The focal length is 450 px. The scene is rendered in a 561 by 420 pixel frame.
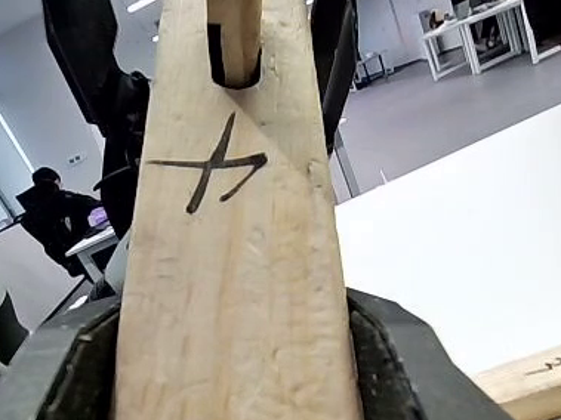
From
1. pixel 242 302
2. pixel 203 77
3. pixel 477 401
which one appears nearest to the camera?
pixel 477 401

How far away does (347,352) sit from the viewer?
7.5 centimetres

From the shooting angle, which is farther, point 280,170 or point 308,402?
point 280,170

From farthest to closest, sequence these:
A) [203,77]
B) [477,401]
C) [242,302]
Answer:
[203,77] → [242,302] → [477,401]

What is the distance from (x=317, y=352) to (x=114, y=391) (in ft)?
0.115

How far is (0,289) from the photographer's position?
0.344m

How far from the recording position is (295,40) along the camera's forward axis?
117 millimetres

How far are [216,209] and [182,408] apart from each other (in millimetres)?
40

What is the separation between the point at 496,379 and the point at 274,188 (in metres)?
0.233

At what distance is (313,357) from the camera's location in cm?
7.4

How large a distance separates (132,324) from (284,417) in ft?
0.104

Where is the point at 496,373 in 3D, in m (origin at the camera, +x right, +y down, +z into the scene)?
(0.125, 0.096, 0.268)

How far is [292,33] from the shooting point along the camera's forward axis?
0.118m

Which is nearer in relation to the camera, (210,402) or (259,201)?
(210,402)

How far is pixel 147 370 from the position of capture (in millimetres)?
72

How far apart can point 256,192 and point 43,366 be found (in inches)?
2.05

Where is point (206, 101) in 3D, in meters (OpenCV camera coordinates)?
(-0.017, -0.025, 0.107)

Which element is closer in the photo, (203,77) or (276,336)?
(276,336)

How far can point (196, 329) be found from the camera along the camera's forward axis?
7.7 centimetres

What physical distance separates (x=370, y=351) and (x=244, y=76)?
0.067 m

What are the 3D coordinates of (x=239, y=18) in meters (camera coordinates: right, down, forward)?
(-0.009, -0.039, 0.099)

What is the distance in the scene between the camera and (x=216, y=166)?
0.098m

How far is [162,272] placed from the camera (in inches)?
3.30
